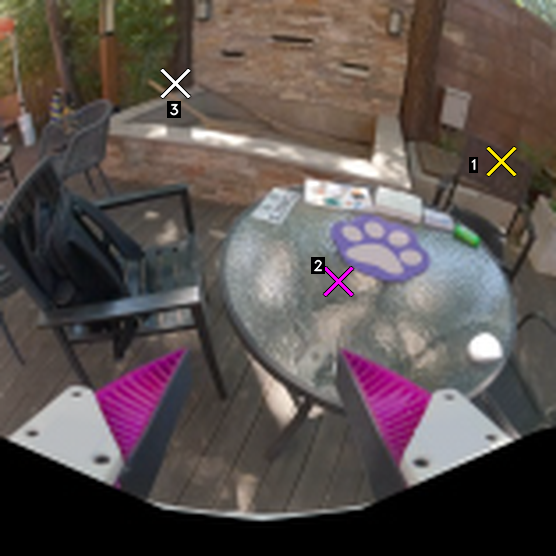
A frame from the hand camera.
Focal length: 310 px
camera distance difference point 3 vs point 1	2.0 metres
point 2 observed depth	0.7 metres
